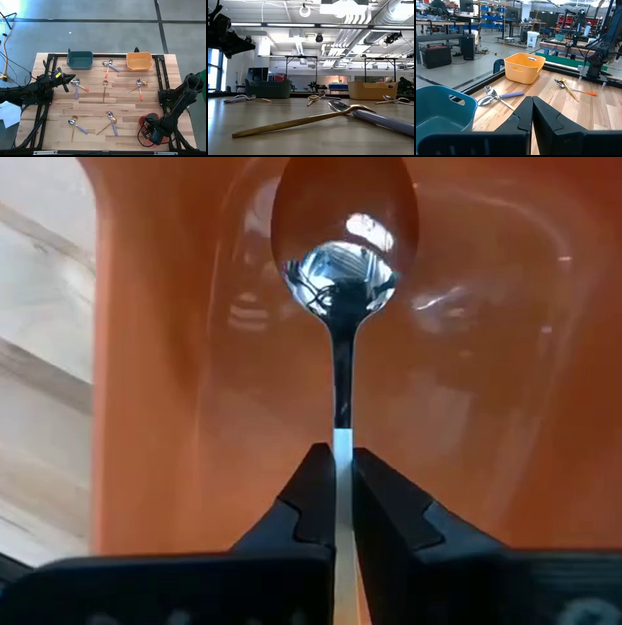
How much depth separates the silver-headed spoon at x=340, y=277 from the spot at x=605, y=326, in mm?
39 mm.
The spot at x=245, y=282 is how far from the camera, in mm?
133 mm.
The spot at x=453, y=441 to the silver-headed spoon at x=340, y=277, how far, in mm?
82 mm.
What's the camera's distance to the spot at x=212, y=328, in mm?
139 mm.
